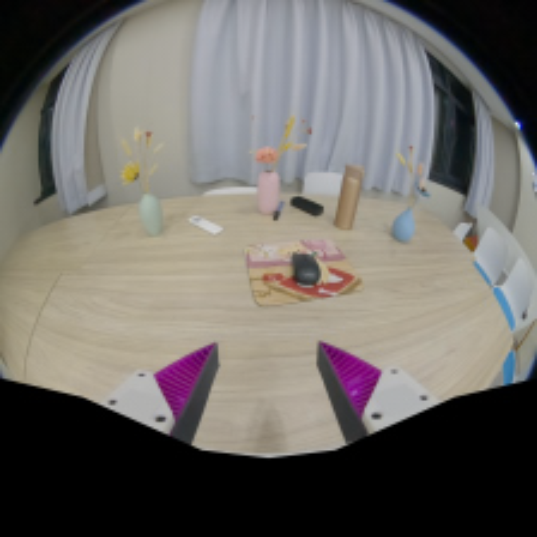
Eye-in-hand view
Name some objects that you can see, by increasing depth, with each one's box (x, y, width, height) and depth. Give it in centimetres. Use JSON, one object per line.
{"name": "artificial flower", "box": [120, 163, 19, 22], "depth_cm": 43.4}
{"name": "black computer mouse", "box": [292, 254, 29, 34], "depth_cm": 44.3}
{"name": "colorful mouse pad", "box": [245, 240, 117, 67], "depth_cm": 44.9}
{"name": "green vase", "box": [139, 194, 24, 41], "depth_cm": 51.3}
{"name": "brown cylindrical bottle", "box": [333, 165, 31, 65], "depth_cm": 53.7}
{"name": "artificial flower", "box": [257, 146, 21, 17], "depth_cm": 54.4}
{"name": "blue vase", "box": [391, 209, 24, 33], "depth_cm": 58.7}
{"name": "pink vase", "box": [257, 170, 23, 46], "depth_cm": 62.2}
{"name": "white remote control", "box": [189, 216, 34, 19], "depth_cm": 63.8}
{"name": "white chair", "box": [302, 173, 41, 24], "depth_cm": 119.4}

